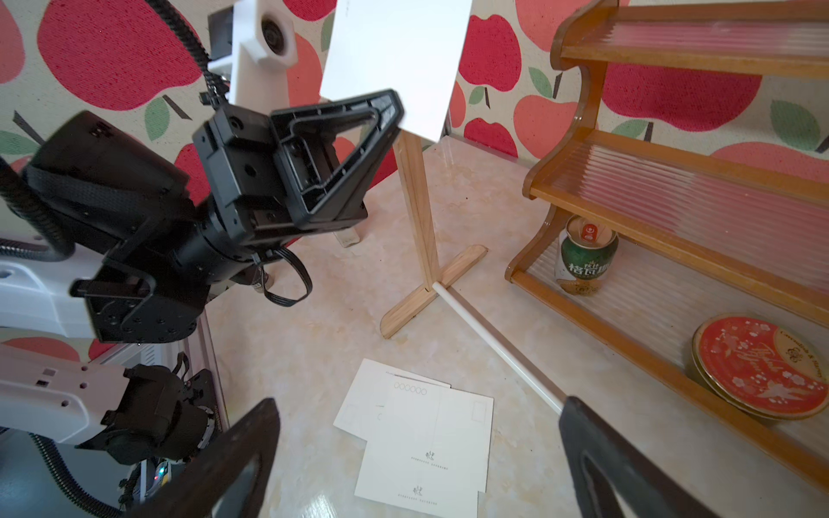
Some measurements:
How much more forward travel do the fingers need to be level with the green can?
25.4 centimeters
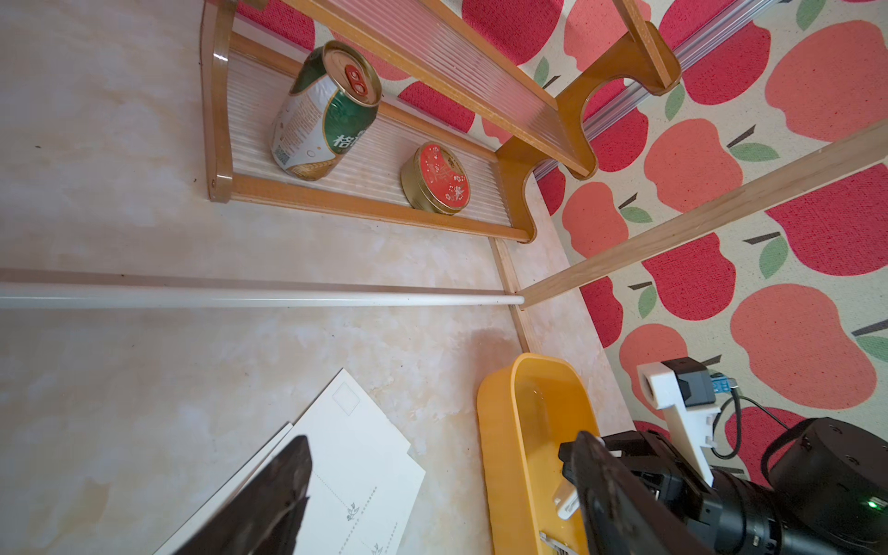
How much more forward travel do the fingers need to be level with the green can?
20.9 centimeters
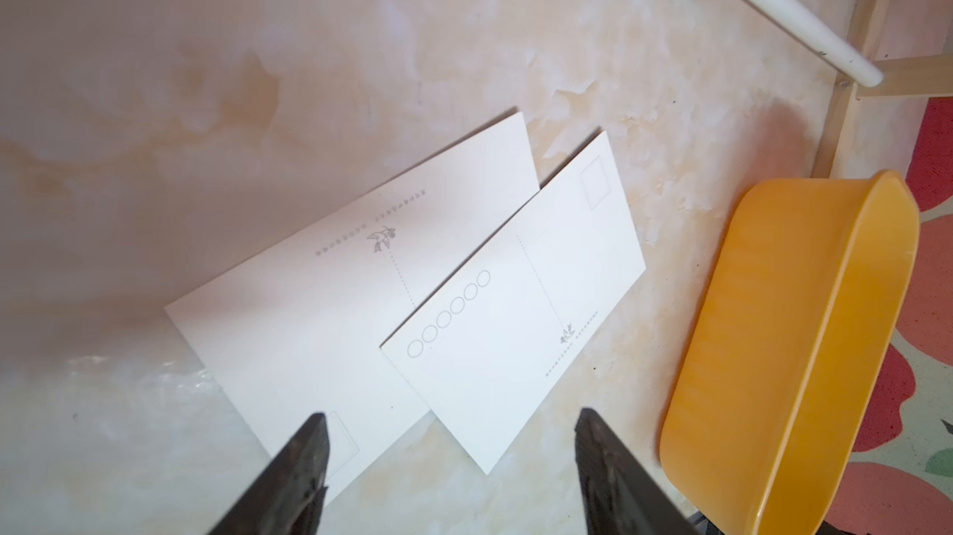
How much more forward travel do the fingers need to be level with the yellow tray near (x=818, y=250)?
11.8 centimeters
